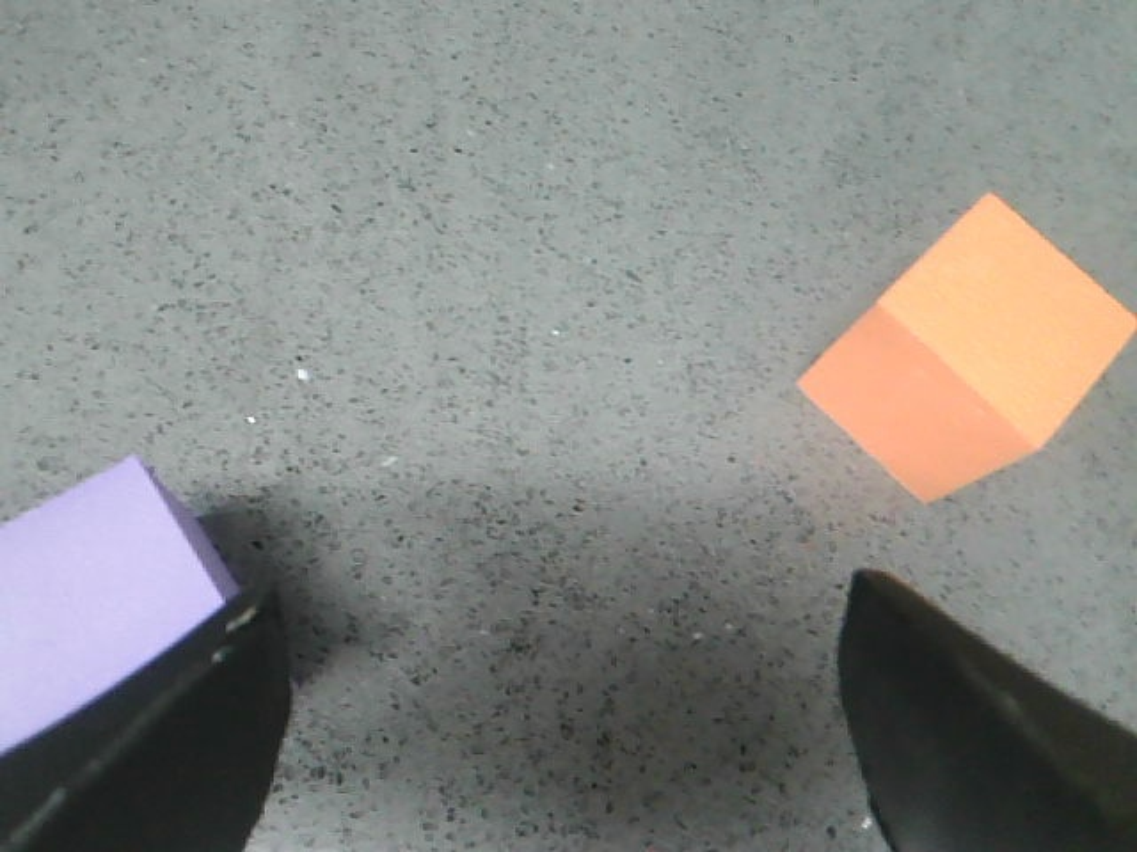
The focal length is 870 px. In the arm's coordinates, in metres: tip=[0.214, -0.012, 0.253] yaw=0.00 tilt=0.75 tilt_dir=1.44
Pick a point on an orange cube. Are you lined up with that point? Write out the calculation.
Orange cube: pixel (969, 347)
Spot straight below the gripper: (524, 708)
Gap right in the image ~ 0.123 m
Gap up in the image ~ 0.093 m
Image right, in the arm's axes = (cos(yaw), sin(yaw)) = (cos(0.00), sin(0.00)) = (1.000, 0.000)
Image up, in the arm's axes = (-sin(yaw), cos(yaw)) = (0.000, 1.000)
Move = gap right * image right + gap up * image up = 0.123 * (1.000, 0.000) + 0.093 * (0.000, 1.000) = (0.123, 0.093) m
Goal = tip + move = (0.214, -0.012) + (0.123, 0.093) = (0.337, 0.081) m
Distance to move = sqrt(0.123**2 + 0.093**2) = 0.154 m
Lined up (within 0.02 m)? 0.154 >= 0.02, so no
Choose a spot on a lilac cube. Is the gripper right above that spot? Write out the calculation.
Lilac cube: pixel (98, 588)
Spot straight below the gripper: (524, 708)
Gap right in the image ~ -0.096 m
Gap up in the image ~ 0.023 m
Image right, in the arm's axes = (cos(yaw), sin(yaw)) = (cos(0.00), sin(0.00)) = (1.000, 0.000)
Image up, in the arm's axes = (-sin(yaw), cos(yaw)) = (0.000, 1.000)
Move = gap right * image right + gap up * image up = -0.096 * (1.000, 0.000) + 0.023 * (0.000, 1.000) = (-0.096, 0.023) m
Goal = tip + move = (0.214, -0.012) + (-0.096, 0.023) = (0.118, 0.011) m
Distance to move = sqrt((-0.096)**2 + 0.023**2) = 0.099 m
Lined up (within 0.02 m)? 0.099 >= 0.02, so no
